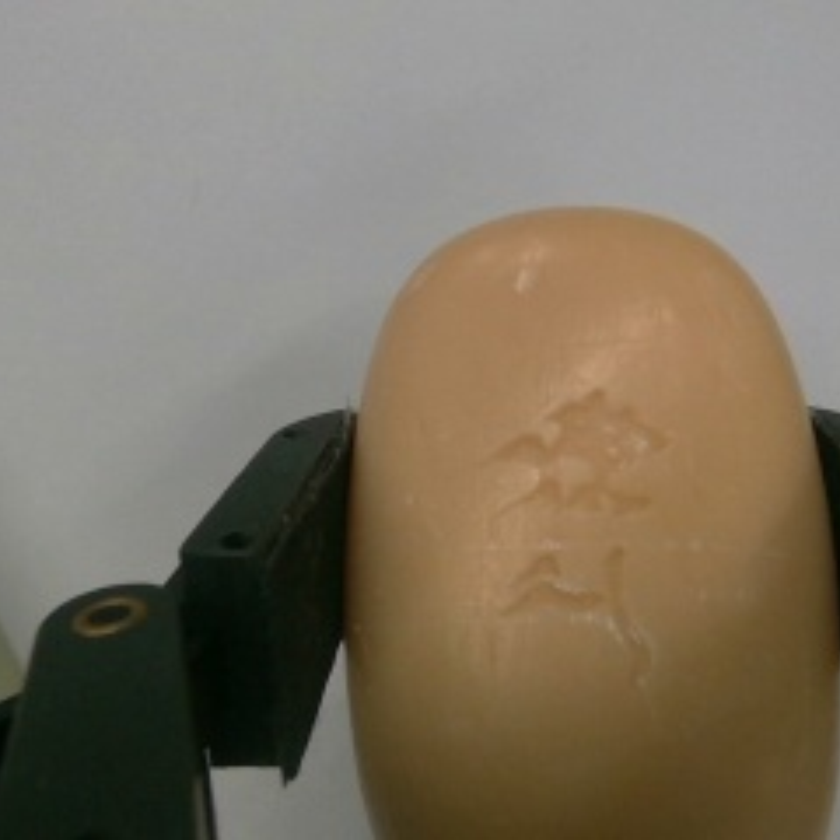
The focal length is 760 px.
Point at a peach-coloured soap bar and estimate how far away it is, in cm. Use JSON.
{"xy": [596, 652], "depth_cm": 7.1}
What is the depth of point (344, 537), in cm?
8.7
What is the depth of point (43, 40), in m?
0.23
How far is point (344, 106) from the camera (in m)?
0.21
